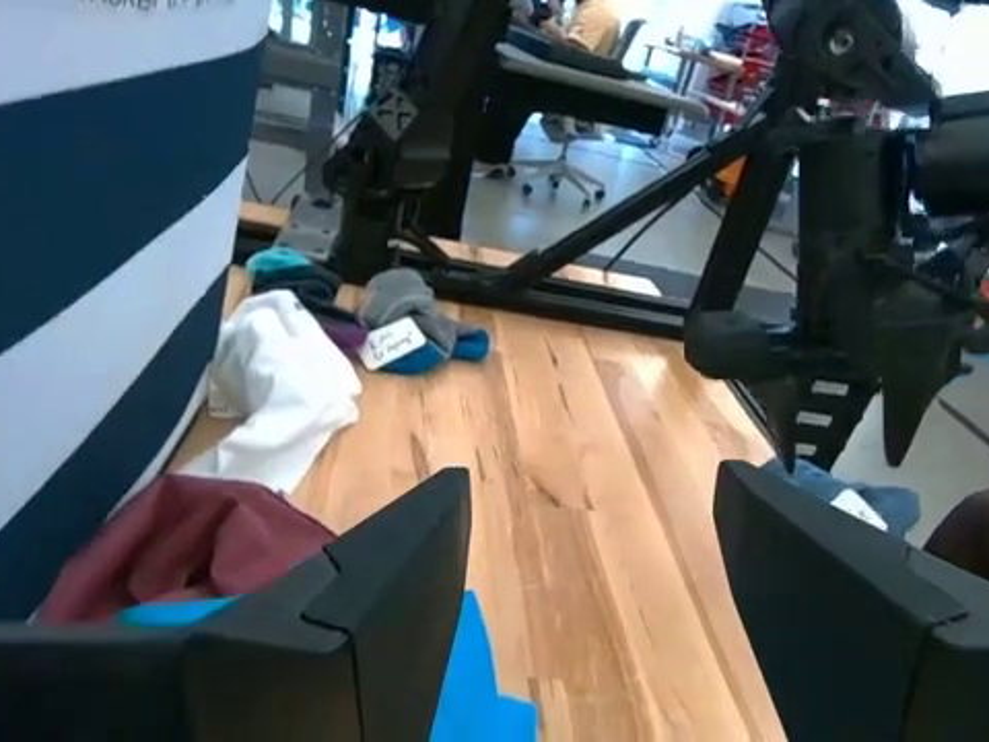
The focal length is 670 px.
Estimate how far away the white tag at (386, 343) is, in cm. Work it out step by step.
Real size ≈ 4.8 cm
Edges: (362, 356), (417, 328)
Size in pixels = √((417 - 362)² + (356 - 328)²) = 62 px
Distance from the camera = focal length · real size / size in pixels = 670 · 4.8 / 62 = 51.9 cm
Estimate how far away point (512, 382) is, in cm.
55.6
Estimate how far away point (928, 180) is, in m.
0.348
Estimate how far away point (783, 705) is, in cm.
8.4
